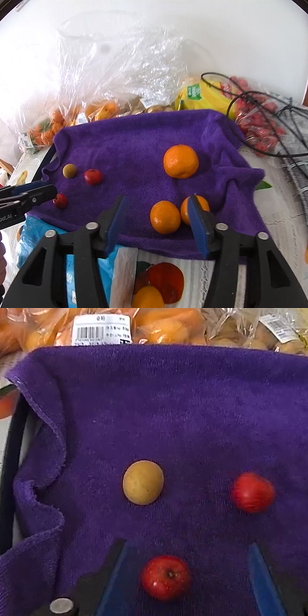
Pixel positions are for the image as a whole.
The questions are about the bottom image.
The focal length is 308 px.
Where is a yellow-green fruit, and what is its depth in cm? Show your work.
Position in the image: (142, 482)
Edges: (143, 460), (143, 505)
Size in the image = 505 − 460 = 45 px
Real size ≈ 2.6 cm
Depth = focal length × real size / size in the image = 308 × 2.6 / 45 = 17.8 cm
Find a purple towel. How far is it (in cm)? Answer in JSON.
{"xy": [221, 402], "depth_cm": 24.4}
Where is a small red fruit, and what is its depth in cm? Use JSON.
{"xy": [166, 577], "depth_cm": 14.5}
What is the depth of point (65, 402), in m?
0.208
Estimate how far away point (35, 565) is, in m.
0.135
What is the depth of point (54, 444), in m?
0.183
